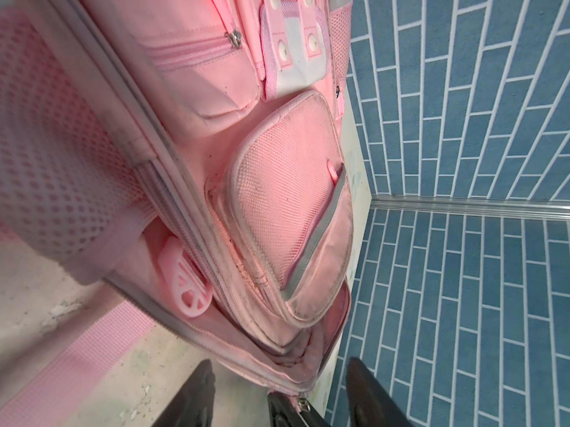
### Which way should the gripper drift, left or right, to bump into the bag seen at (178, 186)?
left

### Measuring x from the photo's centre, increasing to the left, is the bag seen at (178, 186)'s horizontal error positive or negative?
positive

